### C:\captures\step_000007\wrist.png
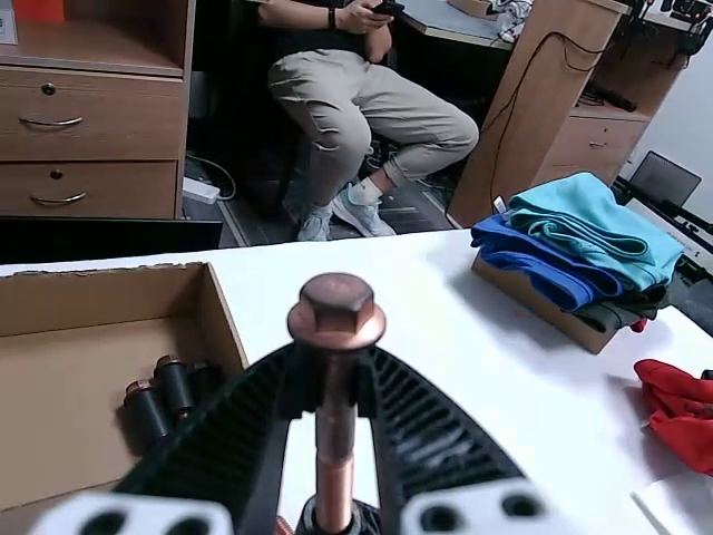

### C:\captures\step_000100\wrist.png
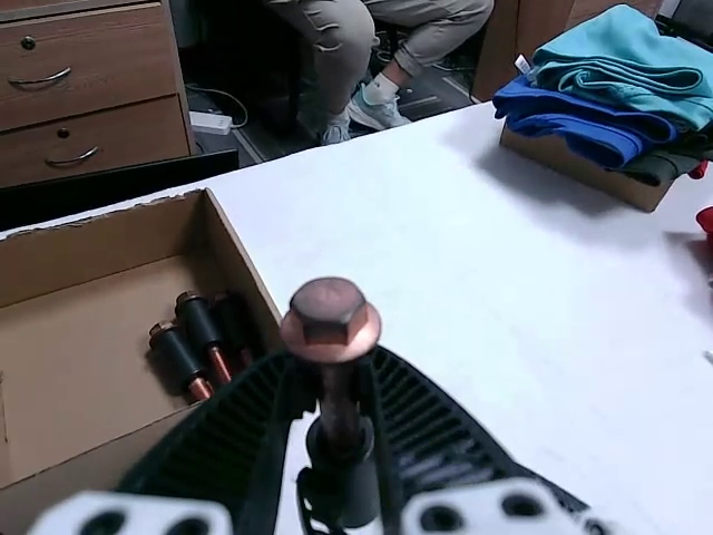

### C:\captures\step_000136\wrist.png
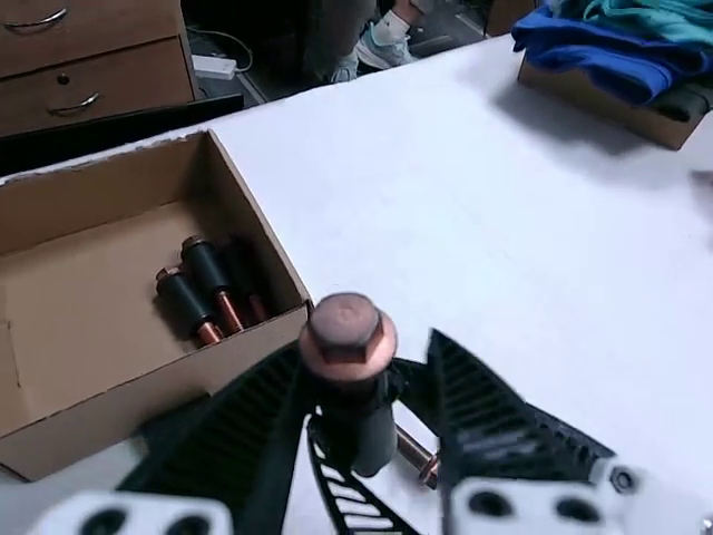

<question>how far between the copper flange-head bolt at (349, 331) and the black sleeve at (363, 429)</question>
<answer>My estimate is 0.034 metres.</answer>
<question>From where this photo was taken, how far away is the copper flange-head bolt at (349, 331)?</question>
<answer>Close to 0.104 metres.</answer>
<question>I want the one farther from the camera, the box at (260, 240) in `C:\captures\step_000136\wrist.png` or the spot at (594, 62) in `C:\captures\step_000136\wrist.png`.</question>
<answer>The spot at (594, 62) in `C:\captures\step_000136\wrist.png` is the more distant one.</answer>
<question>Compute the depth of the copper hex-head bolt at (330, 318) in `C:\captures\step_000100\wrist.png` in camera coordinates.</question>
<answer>0.107 metres or so.</answer>
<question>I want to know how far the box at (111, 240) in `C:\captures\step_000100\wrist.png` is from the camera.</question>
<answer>Roughly 0.330 metres from the viewpoint.</answer>
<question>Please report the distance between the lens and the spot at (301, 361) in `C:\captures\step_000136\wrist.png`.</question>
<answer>The spot at (301, 361) in `C:\captures\step_000136\wrist.png` sits about 0.111 metres away.</answer>
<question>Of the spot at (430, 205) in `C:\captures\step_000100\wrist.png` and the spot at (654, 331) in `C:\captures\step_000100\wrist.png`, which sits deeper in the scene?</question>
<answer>The spot at (430, 205) in `C:\captures\step_000100\wrist.png` is more distant.</answer>
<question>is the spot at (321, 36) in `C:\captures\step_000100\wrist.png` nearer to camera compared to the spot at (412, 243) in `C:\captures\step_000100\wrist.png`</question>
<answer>no</answer>
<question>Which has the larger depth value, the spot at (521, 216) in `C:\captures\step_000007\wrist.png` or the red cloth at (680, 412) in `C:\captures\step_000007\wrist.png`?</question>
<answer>The spot at (521, 216) in `C:\captures\step_000007\wrist.png` is further.</answer>
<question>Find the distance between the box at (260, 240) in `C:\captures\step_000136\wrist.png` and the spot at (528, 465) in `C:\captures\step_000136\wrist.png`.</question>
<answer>Best guess: 0.225 metres.</answer>
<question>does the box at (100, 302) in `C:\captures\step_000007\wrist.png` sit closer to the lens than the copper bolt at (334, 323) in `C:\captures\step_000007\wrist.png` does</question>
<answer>no</answer>
